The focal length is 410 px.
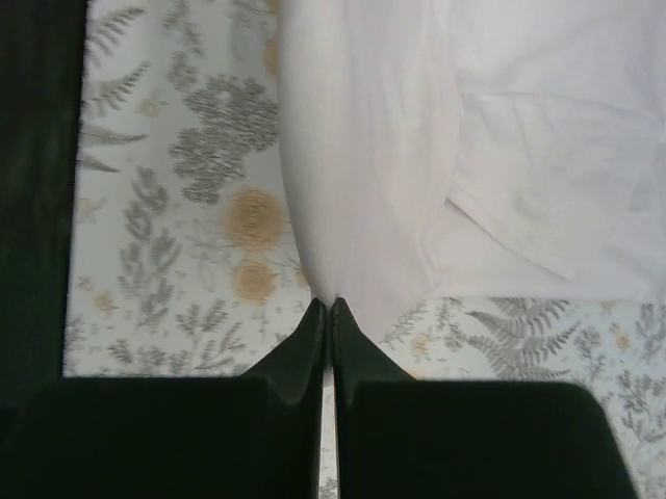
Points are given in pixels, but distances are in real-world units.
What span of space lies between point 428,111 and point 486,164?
0.058m

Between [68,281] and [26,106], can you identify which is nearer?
[26,106]

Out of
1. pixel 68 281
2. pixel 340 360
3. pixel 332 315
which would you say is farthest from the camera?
pixel 68 281

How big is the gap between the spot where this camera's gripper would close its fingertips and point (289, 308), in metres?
0.143

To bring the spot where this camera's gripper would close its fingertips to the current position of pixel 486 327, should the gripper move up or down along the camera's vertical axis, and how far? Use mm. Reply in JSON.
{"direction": "down", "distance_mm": 38}

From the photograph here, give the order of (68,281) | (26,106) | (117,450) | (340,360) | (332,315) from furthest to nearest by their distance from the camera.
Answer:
(68,281) → (26,106) → (332,315) → (340,360) → (117,450)

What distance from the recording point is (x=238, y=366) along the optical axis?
29.0 cm

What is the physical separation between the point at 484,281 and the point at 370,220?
0.105 metres

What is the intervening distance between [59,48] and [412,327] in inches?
11.38

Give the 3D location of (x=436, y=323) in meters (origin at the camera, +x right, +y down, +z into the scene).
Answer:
(0.078, 0.053, 0.309)

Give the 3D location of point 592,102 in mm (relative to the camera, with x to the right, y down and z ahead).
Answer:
(188, -110, 294)

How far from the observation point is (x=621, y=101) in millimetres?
298

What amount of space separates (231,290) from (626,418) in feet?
1.178

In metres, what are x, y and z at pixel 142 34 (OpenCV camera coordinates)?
(-0.114, -0.131, 0.241)

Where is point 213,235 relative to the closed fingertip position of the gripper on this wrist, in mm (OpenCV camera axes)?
(-78, -31, 121)

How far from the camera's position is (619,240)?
317mm

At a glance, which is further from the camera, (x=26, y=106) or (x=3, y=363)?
(x=3, y=363)

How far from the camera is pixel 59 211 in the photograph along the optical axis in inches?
9.91

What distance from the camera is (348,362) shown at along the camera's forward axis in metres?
0.088

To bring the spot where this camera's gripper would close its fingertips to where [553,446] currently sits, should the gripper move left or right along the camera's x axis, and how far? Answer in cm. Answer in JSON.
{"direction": "right", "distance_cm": 1.8}

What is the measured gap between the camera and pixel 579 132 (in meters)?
0.295

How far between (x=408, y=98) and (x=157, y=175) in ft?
0.549

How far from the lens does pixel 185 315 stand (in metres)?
0.277

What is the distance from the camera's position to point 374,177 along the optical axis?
0.263 metres

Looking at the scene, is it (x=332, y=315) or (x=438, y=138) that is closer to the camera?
(x=332, y=315)

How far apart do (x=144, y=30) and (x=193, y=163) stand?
81mm

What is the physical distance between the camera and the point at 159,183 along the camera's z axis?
25.8cm
